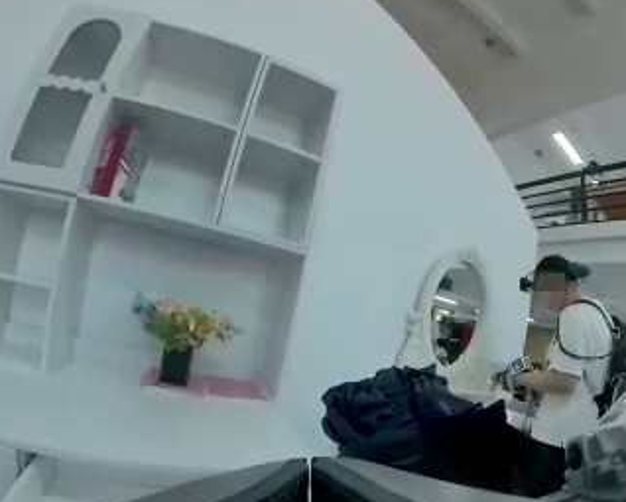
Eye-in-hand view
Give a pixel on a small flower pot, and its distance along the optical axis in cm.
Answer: (180,341), 77 cm
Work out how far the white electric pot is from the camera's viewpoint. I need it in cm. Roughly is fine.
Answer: No white electric pot in view, so I can't say.
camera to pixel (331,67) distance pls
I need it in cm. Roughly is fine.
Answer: approx. 136 cm
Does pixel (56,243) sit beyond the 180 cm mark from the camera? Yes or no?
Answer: no
